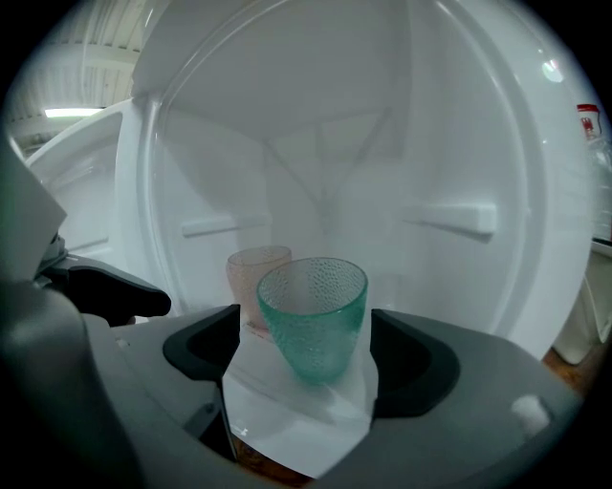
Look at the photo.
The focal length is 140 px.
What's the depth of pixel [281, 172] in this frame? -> 22.2 cm.
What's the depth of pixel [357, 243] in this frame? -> 19.6 cm.
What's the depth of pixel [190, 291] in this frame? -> 13.6 cm.
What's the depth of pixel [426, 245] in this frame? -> 15.1 cm.
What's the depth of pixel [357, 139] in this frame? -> 16.4 cm.
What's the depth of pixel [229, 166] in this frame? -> 18.0 cm.
